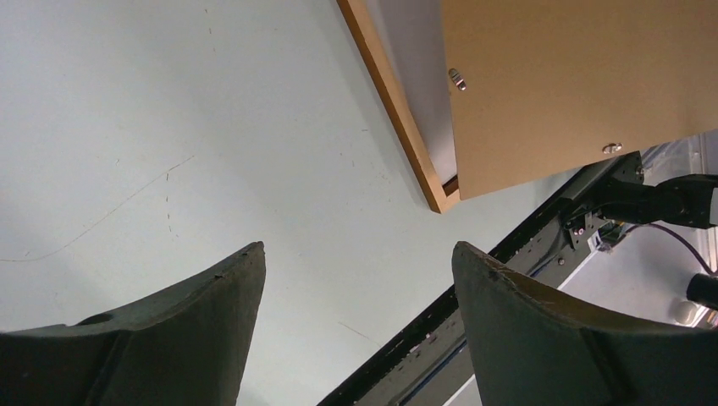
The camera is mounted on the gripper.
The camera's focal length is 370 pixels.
From where this photo was taken, how far away is the surface at (425, 329)?
19.1 in
From where this photo was taken, how far away is the pale sheet located at (428, 85)?
15.8 in
From where this photo was taken, how far away is the surface at (462, 271)?
5.3 in
From where this photo was taken, how far away is the surface at (30, 130)?
10.5 in
From where this photo was taken, how far away is the small metal clips located at (457, 79)?
13.2 in
From where this photo was taken, how far away is the surface at (648, 86)?
14.6 in
Estimate how far from the lens the surface at (65, 190) is.
11.1 in
